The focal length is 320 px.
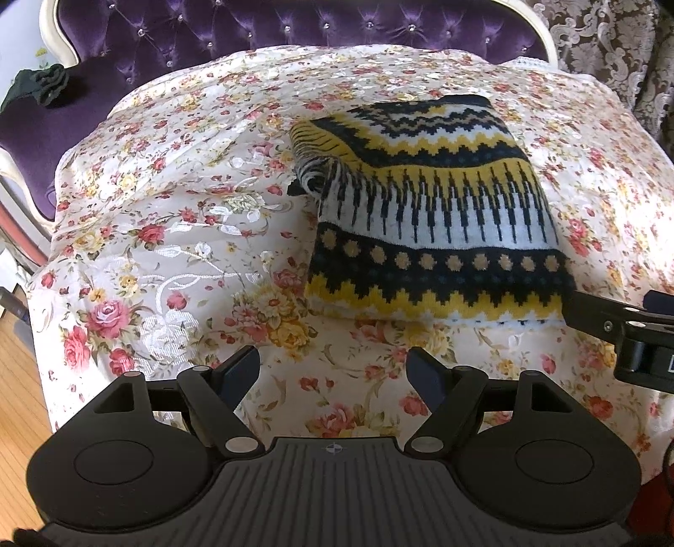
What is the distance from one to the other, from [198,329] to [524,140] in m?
0.421

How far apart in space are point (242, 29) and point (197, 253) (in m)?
0.662

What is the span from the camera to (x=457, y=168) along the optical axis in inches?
8.96

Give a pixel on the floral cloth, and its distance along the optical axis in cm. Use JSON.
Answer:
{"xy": [168, 219], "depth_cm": 21.3}

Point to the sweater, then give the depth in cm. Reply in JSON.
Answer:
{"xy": [429, 219], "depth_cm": 20.8}

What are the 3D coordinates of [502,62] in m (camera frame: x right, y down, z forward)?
(0.397, -0.518, 0.522)

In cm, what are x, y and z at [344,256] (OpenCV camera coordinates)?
(0.6, -1.5, 18.2)

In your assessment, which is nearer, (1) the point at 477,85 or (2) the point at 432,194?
(2) the point at 432,194

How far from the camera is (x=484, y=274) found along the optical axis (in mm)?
181

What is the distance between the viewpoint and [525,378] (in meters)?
0.083

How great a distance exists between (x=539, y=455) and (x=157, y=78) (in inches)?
34.09

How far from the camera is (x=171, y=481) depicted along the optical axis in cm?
4.6

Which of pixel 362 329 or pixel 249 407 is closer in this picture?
pixel 249 407

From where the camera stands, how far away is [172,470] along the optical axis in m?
0.049

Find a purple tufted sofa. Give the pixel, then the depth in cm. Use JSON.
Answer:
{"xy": [294, 30], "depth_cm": 54.3}

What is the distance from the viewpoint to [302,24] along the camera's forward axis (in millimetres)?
532

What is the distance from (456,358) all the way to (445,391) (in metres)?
0.101

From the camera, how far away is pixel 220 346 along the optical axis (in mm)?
168

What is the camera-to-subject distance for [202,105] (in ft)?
1.320

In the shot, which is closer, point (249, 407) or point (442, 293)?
point (249, 407)
